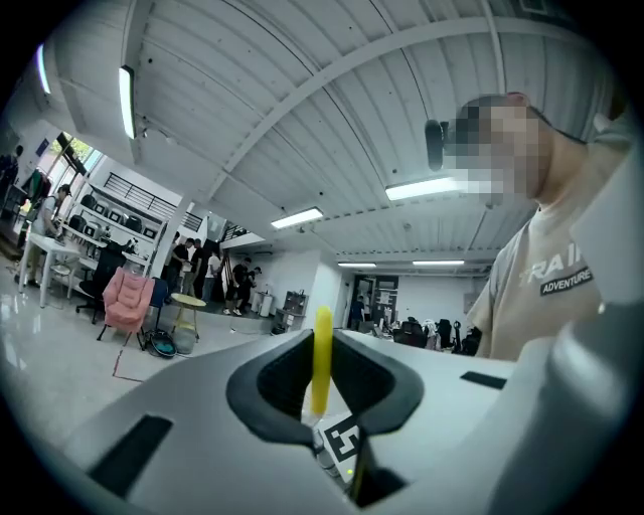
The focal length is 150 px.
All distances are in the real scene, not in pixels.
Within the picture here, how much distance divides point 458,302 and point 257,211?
256.89 inches

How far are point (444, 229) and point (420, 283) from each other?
9.505 ft

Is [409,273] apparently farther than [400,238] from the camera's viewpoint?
Yes

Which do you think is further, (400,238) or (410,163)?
(400,238)

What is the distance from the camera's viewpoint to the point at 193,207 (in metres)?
5.88

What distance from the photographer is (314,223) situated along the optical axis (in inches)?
132.65

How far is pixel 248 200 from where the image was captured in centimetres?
288.5

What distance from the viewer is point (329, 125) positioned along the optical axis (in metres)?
1.27

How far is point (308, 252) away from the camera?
16.168ft

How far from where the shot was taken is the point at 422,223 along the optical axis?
8.153ft

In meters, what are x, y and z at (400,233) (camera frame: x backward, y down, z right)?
(-3.011, -0.486, 1.706)

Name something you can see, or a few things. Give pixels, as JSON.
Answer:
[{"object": "brush", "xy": [322, 351]}]

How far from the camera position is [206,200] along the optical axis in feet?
9.51

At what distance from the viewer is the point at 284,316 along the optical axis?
4366 millimetres

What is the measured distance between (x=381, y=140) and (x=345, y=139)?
1.267 ft

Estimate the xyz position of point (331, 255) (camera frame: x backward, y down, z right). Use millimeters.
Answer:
(-5128, -18, 351)

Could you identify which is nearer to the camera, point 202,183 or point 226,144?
point 226,144

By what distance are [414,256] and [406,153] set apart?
3023 mm
